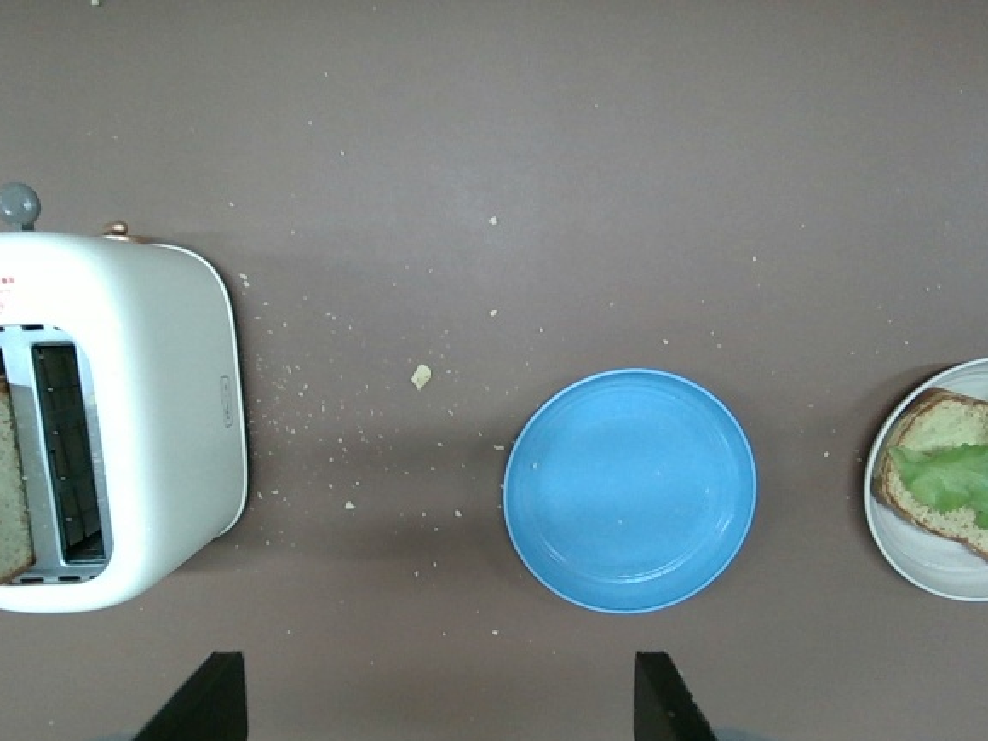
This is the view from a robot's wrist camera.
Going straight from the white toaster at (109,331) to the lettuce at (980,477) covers 0.619 m.
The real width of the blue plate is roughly 0.198 m.
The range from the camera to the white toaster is 0.361 m.
